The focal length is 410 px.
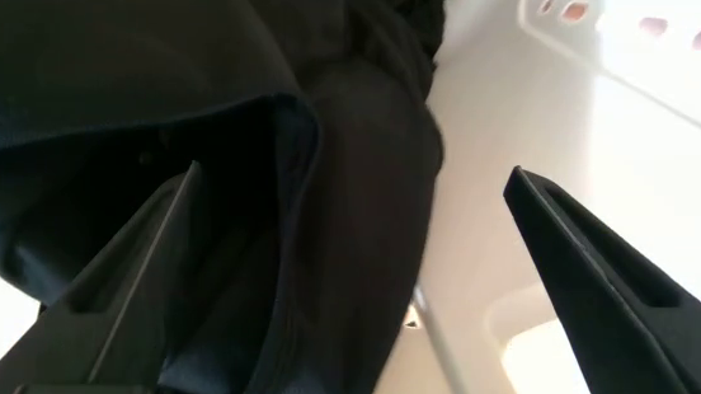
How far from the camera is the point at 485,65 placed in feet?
1.119

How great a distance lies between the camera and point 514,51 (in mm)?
332

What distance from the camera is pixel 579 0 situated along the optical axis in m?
0.318

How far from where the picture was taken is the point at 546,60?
30.8cm

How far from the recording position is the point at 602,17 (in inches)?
11.61

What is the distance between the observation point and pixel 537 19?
13.21 inches

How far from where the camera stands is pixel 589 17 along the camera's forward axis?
303mm

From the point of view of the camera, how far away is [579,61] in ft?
0.945

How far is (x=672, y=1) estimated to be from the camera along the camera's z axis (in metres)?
0.258
